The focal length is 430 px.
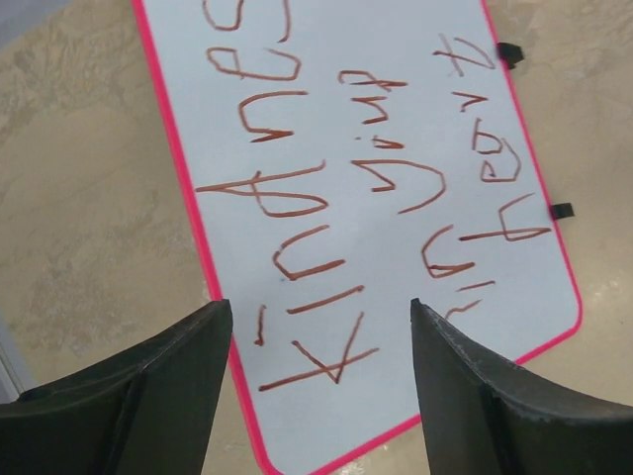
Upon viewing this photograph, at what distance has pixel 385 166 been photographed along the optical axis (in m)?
0.29

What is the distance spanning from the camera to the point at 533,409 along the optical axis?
6.4 centimetres

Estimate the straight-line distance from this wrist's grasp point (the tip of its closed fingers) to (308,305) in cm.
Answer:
10.5

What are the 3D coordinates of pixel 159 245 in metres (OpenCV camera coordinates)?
(-0.156, 0.009, 0.434)

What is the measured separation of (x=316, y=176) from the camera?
271 millimetres

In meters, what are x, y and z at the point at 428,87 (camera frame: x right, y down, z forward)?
(0.088, -0.117, 0.328)

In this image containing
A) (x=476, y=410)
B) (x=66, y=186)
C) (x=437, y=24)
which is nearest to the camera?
(x=476, y=410)

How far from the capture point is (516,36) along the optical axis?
40.0cm

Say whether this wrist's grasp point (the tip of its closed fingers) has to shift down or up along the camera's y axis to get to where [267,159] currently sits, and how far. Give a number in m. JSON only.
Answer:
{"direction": "up", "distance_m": 0.073}

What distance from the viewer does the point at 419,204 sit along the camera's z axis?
0.30m

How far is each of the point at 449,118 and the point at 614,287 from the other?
0.745 feet

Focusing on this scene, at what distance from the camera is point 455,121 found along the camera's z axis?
0.33 metres

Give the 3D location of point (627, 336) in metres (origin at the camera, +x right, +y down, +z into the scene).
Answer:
(0.288, 0.092, 0.372)

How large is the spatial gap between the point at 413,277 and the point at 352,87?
13.9 cm

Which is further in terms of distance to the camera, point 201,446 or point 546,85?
point 546,85

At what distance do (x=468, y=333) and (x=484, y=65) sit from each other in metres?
0.23

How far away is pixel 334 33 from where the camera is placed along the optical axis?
0.983 feet

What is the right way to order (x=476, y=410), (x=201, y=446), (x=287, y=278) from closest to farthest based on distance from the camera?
(x=476, y=410)
(x=201, y=446)
(x=287, y=278)

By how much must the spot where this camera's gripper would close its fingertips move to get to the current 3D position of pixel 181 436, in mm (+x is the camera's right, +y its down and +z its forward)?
(-32, 21, -47)

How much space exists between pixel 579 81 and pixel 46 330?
58.1 cm

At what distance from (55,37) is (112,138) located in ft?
0.43

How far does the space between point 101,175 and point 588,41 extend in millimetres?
502

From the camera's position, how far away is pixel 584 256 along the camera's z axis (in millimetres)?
381

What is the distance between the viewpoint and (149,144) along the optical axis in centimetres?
44.2

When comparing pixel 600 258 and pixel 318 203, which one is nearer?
pixel 318 203

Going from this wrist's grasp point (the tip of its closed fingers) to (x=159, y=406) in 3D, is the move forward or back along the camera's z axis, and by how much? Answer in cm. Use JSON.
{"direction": "back", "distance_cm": 6.0}
